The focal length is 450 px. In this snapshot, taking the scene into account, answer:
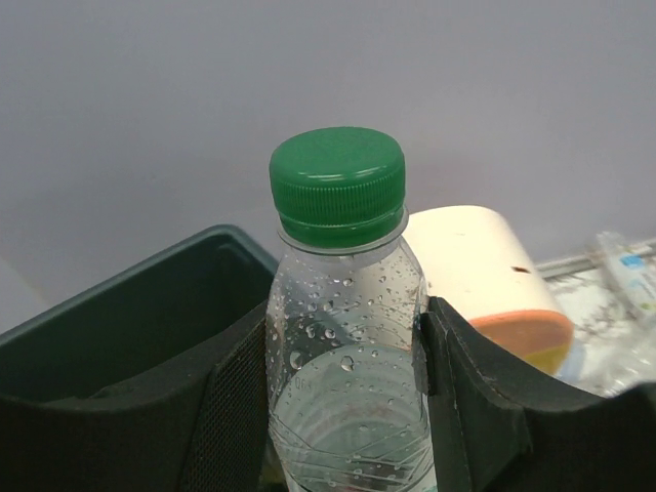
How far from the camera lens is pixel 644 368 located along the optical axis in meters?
0.615

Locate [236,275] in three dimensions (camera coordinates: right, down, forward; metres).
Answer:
(-0.081, 0.026, 0.407)

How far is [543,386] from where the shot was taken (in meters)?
0.071

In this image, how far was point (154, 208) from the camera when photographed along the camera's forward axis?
543 millimetres

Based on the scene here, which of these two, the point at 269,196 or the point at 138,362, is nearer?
the point at 138,362

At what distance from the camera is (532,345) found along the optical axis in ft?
1.485

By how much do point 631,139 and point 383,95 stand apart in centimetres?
39.0

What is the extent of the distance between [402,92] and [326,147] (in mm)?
412

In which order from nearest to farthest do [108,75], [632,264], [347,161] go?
[347,161]
[108,75]
[632,264]

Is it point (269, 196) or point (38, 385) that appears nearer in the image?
point (38, 385)

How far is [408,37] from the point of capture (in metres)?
0.444

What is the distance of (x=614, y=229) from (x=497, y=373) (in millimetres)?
814

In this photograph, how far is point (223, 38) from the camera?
422 mm

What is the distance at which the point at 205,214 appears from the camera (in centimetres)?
56.2

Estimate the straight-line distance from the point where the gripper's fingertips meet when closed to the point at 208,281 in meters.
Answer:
0.286

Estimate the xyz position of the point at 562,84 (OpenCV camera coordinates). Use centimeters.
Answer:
(28.2, -19.5, 50.9)

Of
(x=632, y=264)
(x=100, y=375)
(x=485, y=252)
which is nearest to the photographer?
(x=100, y=375)

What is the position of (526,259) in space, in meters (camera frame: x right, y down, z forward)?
(0.228, 0.016, 0.488)

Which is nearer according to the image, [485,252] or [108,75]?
[108,75]

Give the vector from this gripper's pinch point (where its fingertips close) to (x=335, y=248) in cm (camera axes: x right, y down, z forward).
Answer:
(-0.6, -2.0, -4.4)

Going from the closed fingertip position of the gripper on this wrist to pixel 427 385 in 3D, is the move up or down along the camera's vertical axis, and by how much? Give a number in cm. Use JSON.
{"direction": "down", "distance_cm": 1.9}

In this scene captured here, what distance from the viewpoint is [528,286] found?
446mm

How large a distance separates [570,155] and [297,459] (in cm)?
61.3

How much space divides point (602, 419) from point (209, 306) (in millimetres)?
412

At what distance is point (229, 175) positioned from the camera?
1.727ft

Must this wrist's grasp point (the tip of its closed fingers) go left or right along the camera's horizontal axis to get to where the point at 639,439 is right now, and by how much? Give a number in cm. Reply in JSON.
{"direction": "right", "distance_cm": 1.6}

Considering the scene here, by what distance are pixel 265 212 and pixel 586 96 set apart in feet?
1.413
